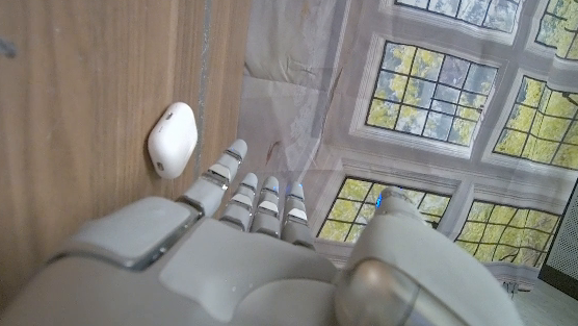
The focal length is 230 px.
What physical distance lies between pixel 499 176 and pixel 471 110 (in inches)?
7.35

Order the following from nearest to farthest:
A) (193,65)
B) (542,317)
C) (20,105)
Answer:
(20,105) → (193,65) → (542,317)

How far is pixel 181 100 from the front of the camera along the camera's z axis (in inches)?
8.78

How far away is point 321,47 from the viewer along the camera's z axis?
1.703 ft

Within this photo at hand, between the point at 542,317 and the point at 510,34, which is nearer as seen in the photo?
the point at 510,34

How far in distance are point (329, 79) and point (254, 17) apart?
20.0cm

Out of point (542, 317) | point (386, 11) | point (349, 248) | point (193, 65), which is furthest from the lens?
point (542, 317)

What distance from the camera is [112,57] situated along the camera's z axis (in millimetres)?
131

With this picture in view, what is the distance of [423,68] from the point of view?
0.531m

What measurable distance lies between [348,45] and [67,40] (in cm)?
50.5

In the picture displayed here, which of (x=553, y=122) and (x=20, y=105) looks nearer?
(x=20, y=105)

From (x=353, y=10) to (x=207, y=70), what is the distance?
0.373 metres

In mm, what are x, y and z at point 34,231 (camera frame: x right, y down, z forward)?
(-110, 27, 95)

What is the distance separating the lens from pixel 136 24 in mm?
148

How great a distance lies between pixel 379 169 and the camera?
56.5 centimetres

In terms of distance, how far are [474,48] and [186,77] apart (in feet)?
1.998

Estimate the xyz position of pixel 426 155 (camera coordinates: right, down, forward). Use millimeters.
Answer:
(328, -14, 566)

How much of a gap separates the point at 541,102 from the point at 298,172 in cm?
59.7

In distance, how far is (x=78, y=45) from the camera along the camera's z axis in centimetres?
10.9

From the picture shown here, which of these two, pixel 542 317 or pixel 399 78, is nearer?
pixel 399 78

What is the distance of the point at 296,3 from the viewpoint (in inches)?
20.04

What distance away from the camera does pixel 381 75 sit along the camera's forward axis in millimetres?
528

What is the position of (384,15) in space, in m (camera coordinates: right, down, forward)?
(0.197, -0.282, 0.511)
